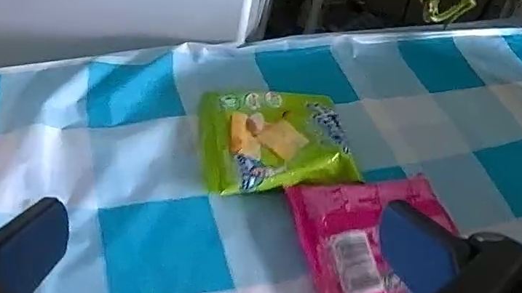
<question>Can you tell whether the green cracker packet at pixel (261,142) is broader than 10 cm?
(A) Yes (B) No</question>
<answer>B</answer>
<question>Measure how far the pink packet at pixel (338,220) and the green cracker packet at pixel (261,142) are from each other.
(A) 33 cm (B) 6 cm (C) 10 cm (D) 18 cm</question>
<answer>B</answer>
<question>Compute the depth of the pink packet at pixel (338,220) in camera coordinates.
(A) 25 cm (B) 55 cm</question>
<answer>A</answer>
